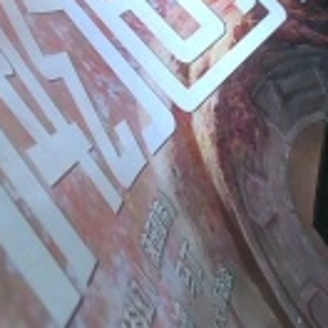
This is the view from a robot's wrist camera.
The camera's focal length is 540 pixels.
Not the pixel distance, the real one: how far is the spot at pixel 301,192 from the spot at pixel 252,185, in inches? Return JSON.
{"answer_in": 0.6}
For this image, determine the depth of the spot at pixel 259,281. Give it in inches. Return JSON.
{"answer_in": 4.6}
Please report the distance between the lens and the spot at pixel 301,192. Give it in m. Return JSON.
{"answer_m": 0.135}
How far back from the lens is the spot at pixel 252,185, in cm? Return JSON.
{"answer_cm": 12.8}
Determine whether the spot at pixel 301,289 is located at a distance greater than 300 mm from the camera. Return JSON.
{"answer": false}
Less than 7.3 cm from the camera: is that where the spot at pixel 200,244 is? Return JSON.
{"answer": false}
